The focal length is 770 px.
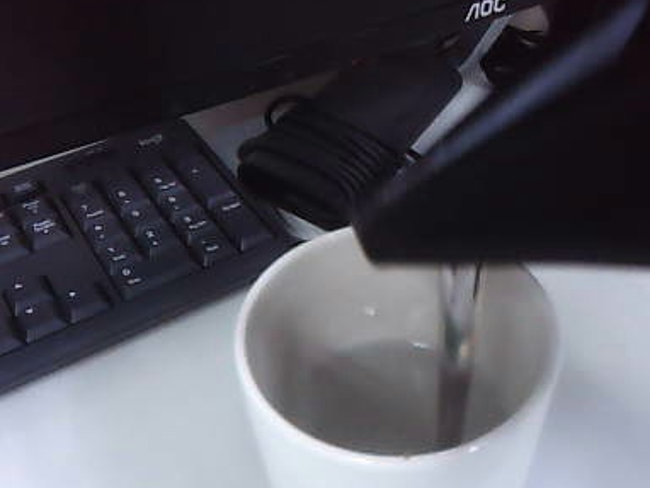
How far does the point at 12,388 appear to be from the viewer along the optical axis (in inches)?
13.76

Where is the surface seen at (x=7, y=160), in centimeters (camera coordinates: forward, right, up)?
(33.4, -13.2, 3.4)

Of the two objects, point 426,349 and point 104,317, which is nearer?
point 426,349

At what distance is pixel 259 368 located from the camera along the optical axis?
0.670 feet

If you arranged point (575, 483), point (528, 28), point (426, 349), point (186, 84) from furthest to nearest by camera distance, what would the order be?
1. point (528, 28)
2. point (186, 84)
3. point (575, 483)
4. point (426, 349)

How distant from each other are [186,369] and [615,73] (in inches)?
10.16

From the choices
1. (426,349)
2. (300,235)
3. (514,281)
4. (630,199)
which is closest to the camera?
(630,199)

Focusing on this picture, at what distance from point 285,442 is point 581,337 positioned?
215mm

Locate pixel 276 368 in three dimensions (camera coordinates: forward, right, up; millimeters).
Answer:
(222, -14, -36)

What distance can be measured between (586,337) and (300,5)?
198mm

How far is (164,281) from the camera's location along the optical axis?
1.181ft

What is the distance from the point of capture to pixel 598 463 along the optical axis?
0.986 ft

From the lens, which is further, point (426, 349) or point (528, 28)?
point (528, 28)

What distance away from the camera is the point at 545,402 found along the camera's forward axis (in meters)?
0.18

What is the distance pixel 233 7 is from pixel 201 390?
16.5cm

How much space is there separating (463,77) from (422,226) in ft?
1.28

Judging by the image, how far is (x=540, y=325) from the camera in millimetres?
197

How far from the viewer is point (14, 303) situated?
0.35 meters

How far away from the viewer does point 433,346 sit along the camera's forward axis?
0.25 m

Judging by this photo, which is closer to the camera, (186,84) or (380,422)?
(380,422)

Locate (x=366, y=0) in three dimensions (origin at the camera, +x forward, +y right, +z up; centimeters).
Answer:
(36.8, 2.0, 11.2)

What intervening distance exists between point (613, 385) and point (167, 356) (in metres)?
0.20

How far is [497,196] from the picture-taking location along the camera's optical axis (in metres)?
0.14
